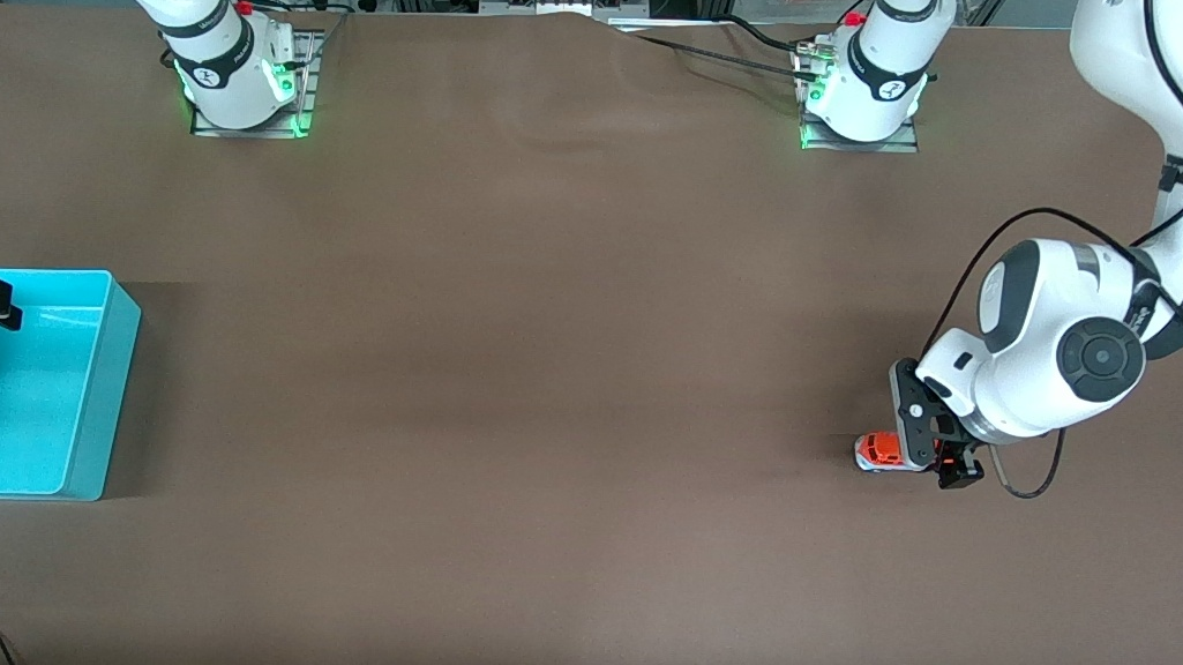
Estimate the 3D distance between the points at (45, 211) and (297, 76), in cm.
45.9
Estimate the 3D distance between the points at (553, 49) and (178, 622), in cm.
106.7
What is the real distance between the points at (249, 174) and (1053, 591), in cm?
134.4
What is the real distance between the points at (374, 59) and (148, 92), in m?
0.38
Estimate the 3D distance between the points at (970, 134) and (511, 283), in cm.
80.7
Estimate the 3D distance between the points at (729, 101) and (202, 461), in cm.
100.7
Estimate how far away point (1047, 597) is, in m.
1.02
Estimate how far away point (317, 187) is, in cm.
121.5
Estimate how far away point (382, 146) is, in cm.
124.1
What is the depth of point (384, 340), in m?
1.14
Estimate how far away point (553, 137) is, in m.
1.24
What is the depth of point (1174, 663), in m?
0.99
